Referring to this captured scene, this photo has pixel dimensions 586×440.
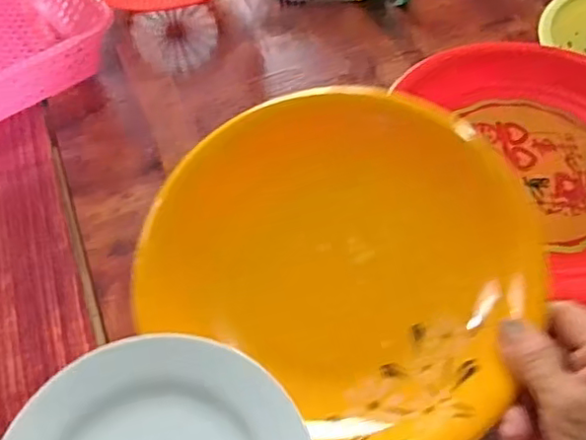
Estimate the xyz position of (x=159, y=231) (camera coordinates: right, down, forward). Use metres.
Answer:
(-0.090, 0.008, 0.406)

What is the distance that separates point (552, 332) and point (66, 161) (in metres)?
0.464

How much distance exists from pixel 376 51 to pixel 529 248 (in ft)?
1.363

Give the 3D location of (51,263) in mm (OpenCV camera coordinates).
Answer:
(-215, 39, 532)

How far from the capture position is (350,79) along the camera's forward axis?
69.1cm

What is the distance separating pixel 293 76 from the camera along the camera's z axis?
69.6 centimetres

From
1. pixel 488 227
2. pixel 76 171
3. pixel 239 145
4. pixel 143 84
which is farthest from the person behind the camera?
pixel 143 84

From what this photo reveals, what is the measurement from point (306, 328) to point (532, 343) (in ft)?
0.440

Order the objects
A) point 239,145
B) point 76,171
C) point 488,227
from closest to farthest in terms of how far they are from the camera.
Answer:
point 488,227
point 239,145
point 76,171

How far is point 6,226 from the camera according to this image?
549 mm

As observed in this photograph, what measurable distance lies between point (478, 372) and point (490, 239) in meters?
0.079

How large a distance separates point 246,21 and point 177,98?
17.8 cm

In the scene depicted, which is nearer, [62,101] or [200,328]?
[200,328]

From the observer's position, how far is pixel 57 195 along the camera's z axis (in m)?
0.575

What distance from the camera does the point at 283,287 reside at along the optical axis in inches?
16.15

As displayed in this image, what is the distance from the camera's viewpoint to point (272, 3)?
79.4cm

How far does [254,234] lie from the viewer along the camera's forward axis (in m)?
0.417

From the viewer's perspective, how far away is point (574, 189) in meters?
0.508

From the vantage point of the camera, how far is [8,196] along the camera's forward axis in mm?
571

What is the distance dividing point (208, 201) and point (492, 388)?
20.7cm

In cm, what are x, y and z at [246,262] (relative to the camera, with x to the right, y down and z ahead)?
(-3.2, 2.9, 41.3)

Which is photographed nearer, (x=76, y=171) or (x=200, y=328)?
(x=200, y=328)

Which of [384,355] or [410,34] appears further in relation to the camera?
[410,34]
